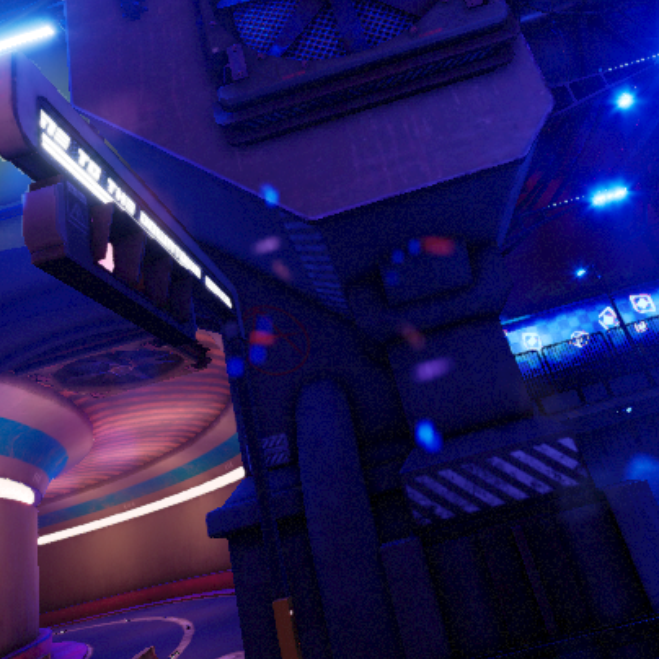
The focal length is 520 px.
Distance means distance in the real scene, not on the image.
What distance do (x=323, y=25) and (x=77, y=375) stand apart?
19.8m

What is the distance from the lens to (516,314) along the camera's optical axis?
27347 mm

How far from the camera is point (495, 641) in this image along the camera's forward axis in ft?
24.7

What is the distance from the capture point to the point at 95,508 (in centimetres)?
5417

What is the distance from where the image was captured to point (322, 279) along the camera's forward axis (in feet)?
33.4

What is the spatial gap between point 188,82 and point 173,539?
48.4 meters

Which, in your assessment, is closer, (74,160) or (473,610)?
(74,160)

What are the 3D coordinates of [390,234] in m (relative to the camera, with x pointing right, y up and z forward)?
(1.00, 1.57, 8.43)

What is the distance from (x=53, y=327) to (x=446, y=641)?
1612 centimetres

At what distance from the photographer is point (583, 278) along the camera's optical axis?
2731cm

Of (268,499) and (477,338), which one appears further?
(477,338)

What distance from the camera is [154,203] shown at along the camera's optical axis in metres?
6.15

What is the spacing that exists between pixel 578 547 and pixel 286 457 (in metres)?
5.95

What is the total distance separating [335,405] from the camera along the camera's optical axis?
11.0 metres

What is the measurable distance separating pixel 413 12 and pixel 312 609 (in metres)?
10.4

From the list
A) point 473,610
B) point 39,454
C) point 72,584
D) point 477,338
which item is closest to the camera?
point 473,610

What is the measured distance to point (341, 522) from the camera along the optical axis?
9.33 meters

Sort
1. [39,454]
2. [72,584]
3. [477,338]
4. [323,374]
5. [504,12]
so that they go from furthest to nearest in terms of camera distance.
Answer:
[72,584] > [39,454] > [323,374] > [477,338] > [504,12]

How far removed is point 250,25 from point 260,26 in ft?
0.61

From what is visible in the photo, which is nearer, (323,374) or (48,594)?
(323,374)

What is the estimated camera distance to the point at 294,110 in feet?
24.3

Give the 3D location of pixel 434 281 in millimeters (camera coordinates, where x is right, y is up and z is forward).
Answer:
(1919, 894, 9450)

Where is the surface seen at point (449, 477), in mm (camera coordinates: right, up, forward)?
(1960, -2390, 8656)
